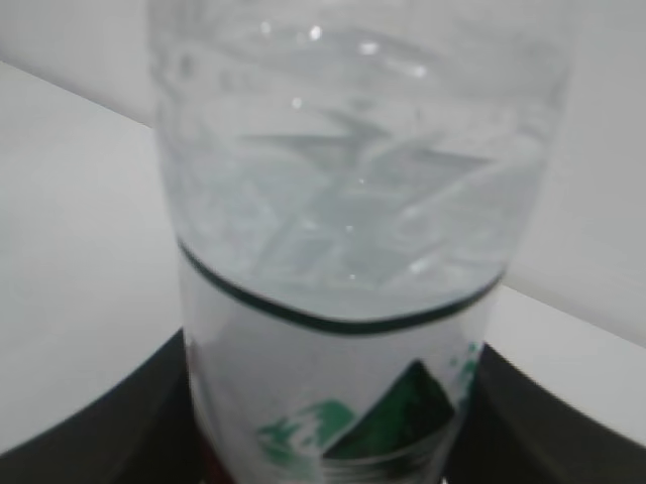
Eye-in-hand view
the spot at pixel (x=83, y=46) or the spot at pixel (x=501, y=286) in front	the spot at pixel (x=501, y=286)
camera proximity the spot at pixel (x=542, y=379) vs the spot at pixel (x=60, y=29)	the spot at pixel (x=542, y=379)
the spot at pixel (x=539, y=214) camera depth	0.393 meters
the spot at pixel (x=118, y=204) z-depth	0.448 meters
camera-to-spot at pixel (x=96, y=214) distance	0.429 meters
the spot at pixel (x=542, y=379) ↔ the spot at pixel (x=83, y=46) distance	0.627 meters
